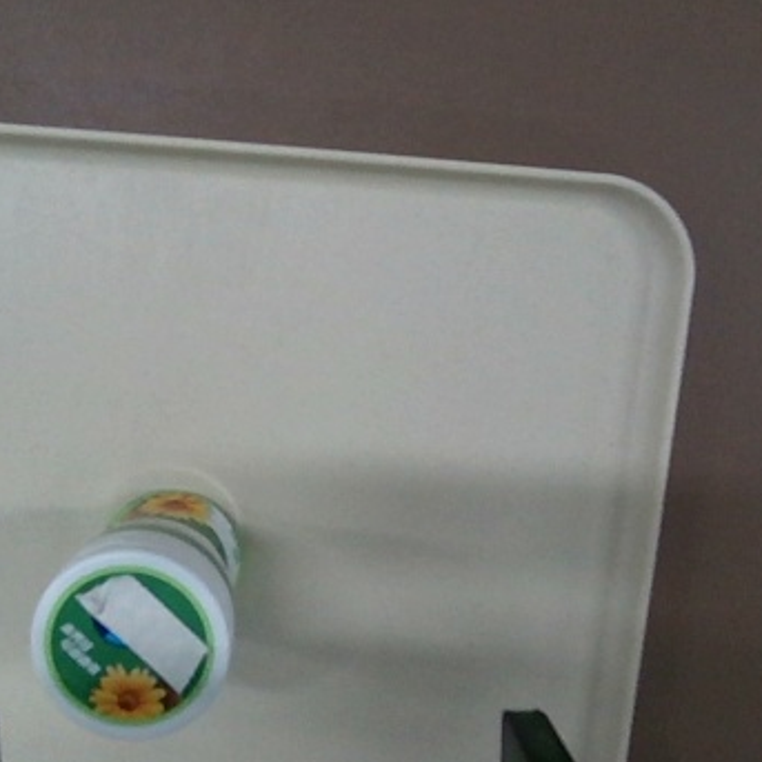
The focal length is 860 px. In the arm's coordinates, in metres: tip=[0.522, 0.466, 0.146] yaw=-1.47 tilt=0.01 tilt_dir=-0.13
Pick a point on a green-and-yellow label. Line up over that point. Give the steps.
Green-and-yellow label: at (136, 636)
Going straight down, the gripper lands at: (282, 520)
Error right in the picture ≈ -0.036 m
Error up in the picture ≈ -0.010 m
Picture right, in the arm's axes = (cos(yaw), sin(yaw)) = (cos(-1.47), sin(-1.47)) = (0.101, -0.995)
Picture up, in the arm's axes = (-sin(yaw), cos(yaw)) = (0.995, 0.101)
Move = error right * picture right + error up * picture up = -0.036 * (0.101, -0.995) + (-0.010) * (0.995, 0.101) = (-0.014, 0.035) m
Goal = tip + move = (0.522, 0.466) + (-0.014, 0.035) = (0.508, 0.501) m
Distance to move = sqrt((-0.014)^2 + 0.035^2) = 0.038 m
Lined up already (within 0.02 m)? 0.038 >= 0.02, so no
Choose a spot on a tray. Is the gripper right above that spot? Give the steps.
Tray: at (432, 332)
Going straight down, the gripper lands at: (282, 520)
Error right in the picture ≈ 0.054 m
Error up in the picture ≈ 0.068 m
Picture right, in the arm's axes = (cos(yaw), sin(yaw)) = (cos(-1.47), sin(-1.47)) = (0.101, -0.995)
Picture up, in the arm's axes = (-sin(yaw), cos(yaw)) = (0.995, 0.101)
Move = error right * picture right + error up * picture up = 0.054 * (0.101, -0.995) + 0.068 * (0.995, 0.101) = (0.073, -0.047) m
Goal = tip + move = (0.522, 0.466) + (0.073, -0.047) = (0.595, 0.419) m
Distance to move = sqrt(0.073^2 + (-0.047)^2) = 0.087 m
Lined up (within 0.02 m)? 0.087 >= 0.02, so no
